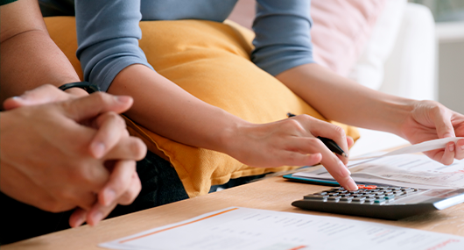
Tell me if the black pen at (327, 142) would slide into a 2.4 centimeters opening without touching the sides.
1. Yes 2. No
1.

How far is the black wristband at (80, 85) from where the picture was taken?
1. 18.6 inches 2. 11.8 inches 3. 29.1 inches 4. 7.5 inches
3.

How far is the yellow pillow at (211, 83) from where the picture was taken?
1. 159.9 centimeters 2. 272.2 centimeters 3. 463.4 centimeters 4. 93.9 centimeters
4.

